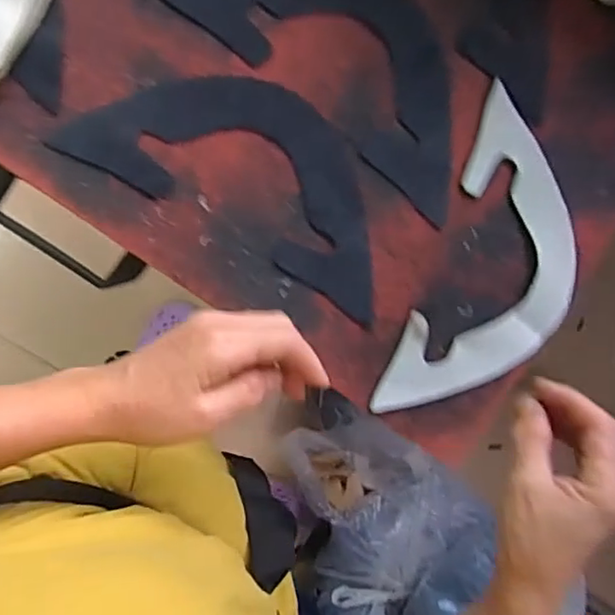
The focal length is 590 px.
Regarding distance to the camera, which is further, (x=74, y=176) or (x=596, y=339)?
(x=596, y=339)

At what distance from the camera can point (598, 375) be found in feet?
4.705

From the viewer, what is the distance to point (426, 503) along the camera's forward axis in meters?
1.095

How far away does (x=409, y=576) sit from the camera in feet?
3.526

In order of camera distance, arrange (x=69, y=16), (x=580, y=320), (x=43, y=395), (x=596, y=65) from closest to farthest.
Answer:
1. (x=43, y=395)
2. (x=69, y=16)
3. (x=596, y=65)
4. (x=580, y=320)

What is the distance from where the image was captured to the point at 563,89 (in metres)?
0.473

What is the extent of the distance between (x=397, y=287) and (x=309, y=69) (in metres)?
0.178

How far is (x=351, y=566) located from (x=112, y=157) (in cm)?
91.5

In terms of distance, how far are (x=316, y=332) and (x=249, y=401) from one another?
137 mm

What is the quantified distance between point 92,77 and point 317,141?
0.561 feet

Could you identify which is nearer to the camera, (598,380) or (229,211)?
(229,211)

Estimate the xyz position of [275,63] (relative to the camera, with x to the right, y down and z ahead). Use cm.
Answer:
(-2.4, -18.3, 44.1)

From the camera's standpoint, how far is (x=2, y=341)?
3.723 ft

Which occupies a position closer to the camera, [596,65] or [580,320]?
[596,65]

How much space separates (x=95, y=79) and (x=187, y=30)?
0.077 metres

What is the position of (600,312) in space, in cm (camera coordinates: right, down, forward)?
(66.1, 1.1, 136.2)

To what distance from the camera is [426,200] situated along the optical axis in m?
0.461

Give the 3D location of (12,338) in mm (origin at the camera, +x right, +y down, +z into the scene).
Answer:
(-591, 61, 1159)

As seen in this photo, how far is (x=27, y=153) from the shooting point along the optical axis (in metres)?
0.414

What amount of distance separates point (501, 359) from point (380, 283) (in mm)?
115

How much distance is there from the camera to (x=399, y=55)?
1.481 feet

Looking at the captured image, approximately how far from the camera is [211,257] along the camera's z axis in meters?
0.443

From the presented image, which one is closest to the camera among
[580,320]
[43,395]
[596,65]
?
[43,395]
